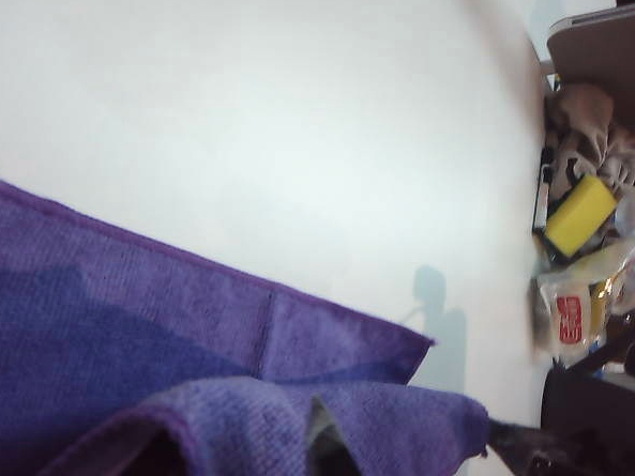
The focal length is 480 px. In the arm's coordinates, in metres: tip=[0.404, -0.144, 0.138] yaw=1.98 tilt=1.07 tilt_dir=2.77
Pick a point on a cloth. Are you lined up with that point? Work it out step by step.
Cloth: pixel (110, 317)
Going straight down, the gripper lands at: (34, 367)
Gap right in the image ≈ 0.024 m
Gap up in the image ≈ 0.015 m
Image right, in the arm's axes = (cos(yaw), sin(yaw)) = (cos(1.98), sin(1.98)) = (-0.398, 0.917)
Image up, in the arm's axes = (-sin(yaw), cos(yaw)) = (-0.917, -0.398)
Move = gap right × image right + gap up × image up = 0.024 × (-0.398, 0.917) + 0.015 × (-0.917, -0.398) = (-0.023, 0.016) m
New position = tip + move = (0.404, -0.144) + (-0.023, 0.016) = (0.381, -0.128) m
Length of the move = √((-0.023)² + 0.016²) = 0.028 m
Lined up (within 0.02 m)? 0.028 ≥ 0.02, so no
